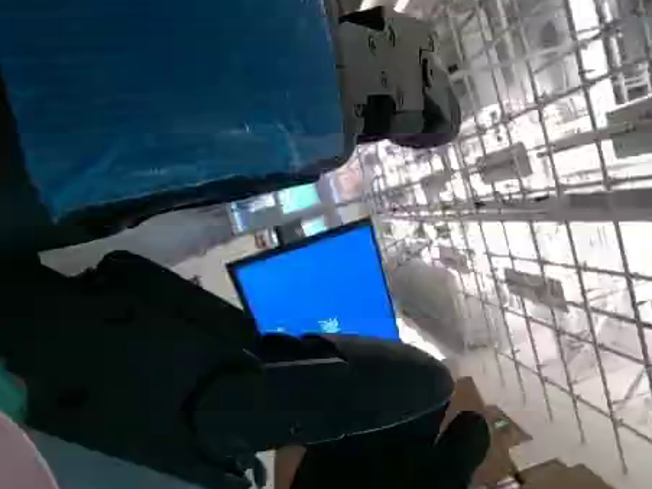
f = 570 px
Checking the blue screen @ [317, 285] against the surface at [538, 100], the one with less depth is the blue screen @ [317, 285].
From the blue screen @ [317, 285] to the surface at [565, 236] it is 3.29 m.
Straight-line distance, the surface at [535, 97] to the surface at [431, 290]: 2.70 m.
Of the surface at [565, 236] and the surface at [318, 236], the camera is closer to the surface at [318, 236].
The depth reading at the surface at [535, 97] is 4.00 m.
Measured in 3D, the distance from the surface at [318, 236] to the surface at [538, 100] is 3.22 m.
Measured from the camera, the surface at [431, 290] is 6.19 m away.
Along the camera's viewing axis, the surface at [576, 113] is 3.63 m out.
